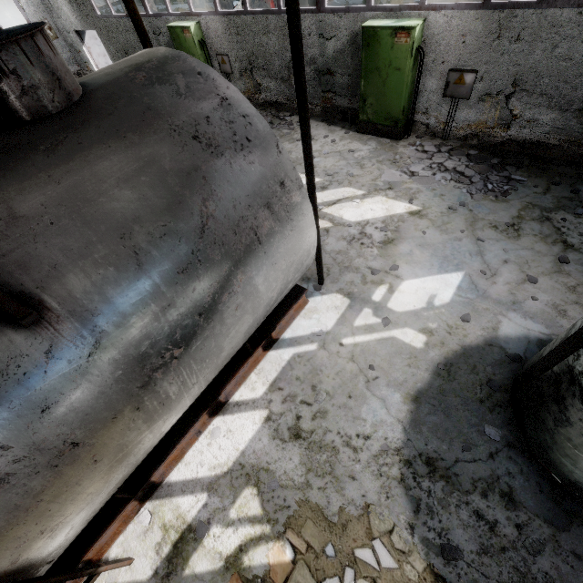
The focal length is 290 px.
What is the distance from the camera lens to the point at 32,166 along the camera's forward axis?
7.07 ft

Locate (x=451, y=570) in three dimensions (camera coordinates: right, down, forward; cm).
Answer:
(170, 297, 311)

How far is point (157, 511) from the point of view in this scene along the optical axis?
12.5 ft

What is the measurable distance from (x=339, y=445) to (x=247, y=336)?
196 cm

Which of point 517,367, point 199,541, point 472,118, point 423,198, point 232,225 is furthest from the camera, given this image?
point 472,118

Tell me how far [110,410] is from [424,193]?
712 centimetres

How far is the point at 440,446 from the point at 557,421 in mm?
1289

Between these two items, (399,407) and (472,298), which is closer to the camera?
(399,407)

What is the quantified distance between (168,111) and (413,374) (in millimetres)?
4455

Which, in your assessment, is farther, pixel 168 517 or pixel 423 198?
pixel 423 198

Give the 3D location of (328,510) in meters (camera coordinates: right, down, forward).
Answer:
(0.45, 2.67, 3.56)

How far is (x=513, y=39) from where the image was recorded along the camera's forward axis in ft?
19.5

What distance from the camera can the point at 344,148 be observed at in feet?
27.8

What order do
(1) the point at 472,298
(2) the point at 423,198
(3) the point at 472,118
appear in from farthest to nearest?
(3) the point at 472,118, (2) the point at 423,198, (1) the point at 472,298

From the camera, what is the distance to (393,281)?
5.43m

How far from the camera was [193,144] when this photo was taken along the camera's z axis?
2.62 meters

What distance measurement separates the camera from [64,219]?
2.12 m

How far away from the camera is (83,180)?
87.2 inches

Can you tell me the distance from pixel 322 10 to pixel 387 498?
10732mm

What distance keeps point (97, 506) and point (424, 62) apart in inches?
399

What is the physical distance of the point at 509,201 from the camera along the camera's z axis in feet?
20.4

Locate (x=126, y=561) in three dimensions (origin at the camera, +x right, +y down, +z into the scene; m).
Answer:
(-1.85, 3.02, 3.26)

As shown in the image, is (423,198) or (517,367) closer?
(517,367)
